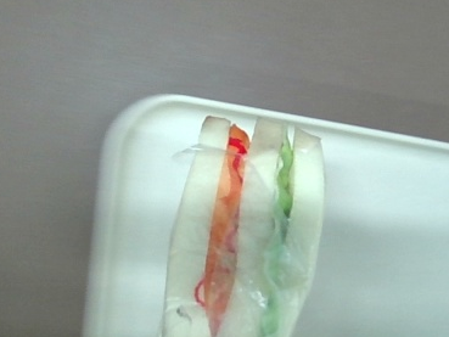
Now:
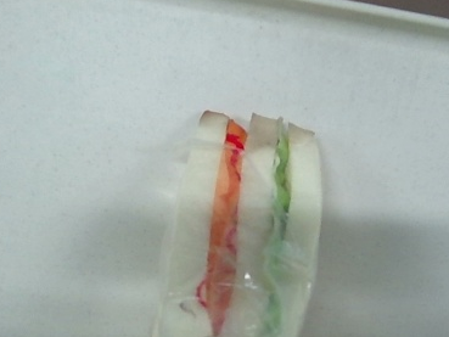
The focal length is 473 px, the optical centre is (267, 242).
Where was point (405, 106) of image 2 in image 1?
out of view
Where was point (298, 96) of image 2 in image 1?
out of view
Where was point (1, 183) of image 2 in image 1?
hidden
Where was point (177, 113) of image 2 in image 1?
[361, 223]
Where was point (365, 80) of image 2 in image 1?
out of view
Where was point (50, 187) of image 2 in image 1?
hidden
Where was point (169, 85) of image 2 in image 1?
[358, 203]
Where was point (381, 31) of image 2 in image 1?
out of view
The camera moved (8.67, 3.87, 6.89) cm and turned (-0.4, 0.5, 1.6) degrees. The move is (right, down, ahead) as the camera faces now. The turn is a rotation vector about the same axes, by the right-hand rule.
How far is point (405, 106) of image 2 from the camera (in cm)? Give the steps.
Match in image 1: out of view, so can't triangulate
Depth: about 20.1 cm
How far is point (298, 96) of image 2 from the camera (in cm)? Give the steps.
Match in image 1: out of view, so can't triangulate
Depth: about 19.7 cm
